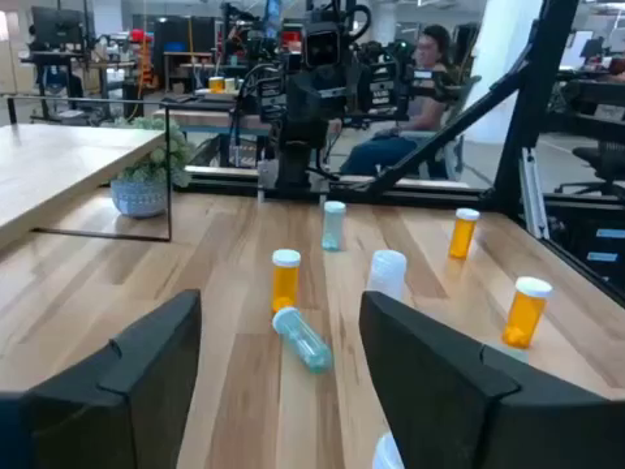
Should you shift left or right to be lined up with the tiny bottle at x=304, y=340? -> right
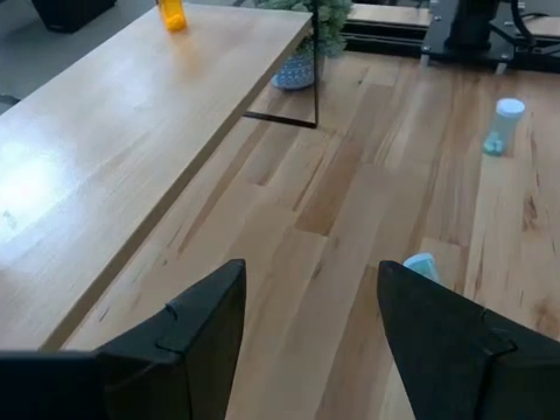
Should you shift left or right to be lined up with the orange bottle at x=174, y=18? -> left
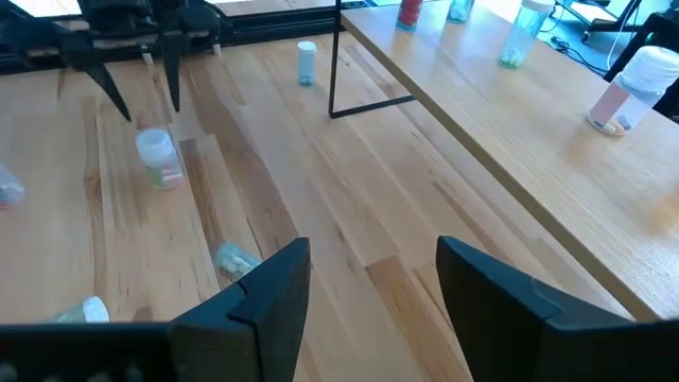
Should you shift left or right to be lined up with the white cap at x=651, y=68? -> right
